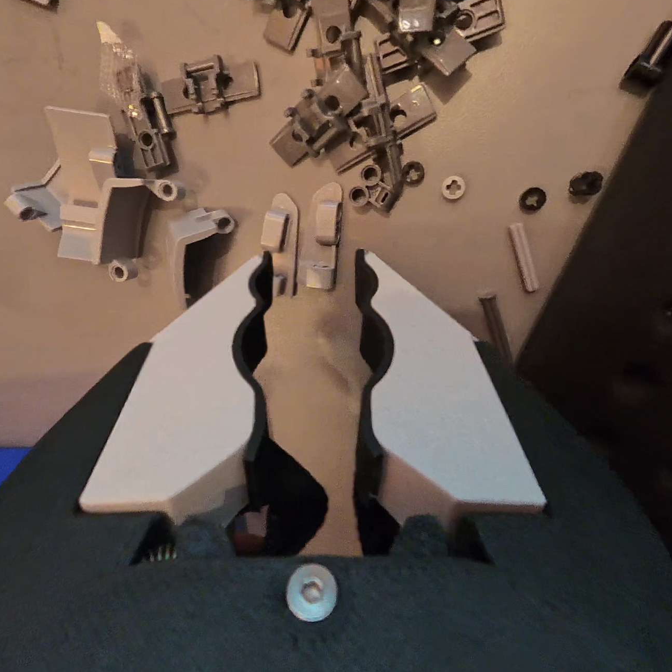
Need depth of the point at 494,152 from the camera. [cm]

The camera is 13.7cm from the point at 494,152.

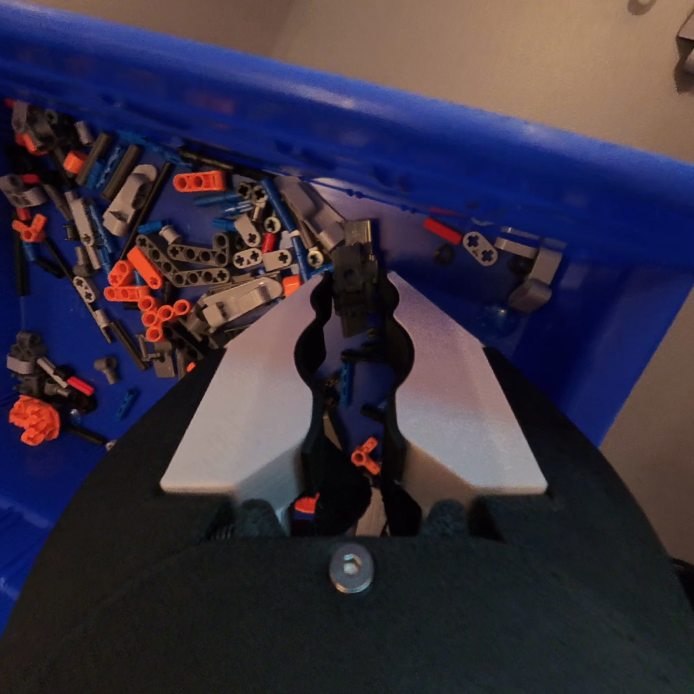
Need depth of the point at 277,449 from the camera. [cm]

The camera is 7.1cm from the point at 277,449.

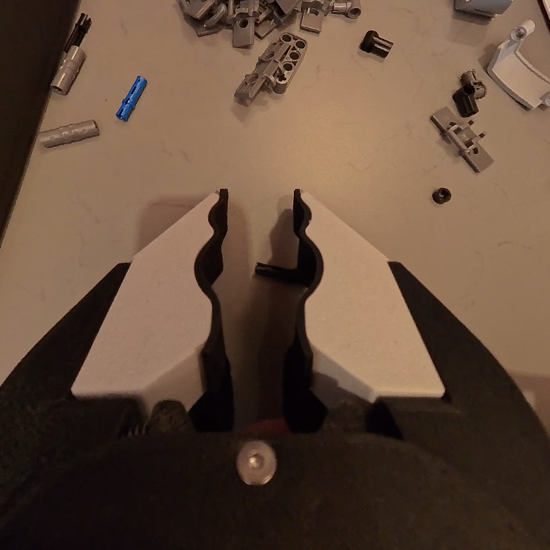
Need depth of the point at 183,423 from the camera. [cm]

The camera is 6.1cm from the point at 183,423.

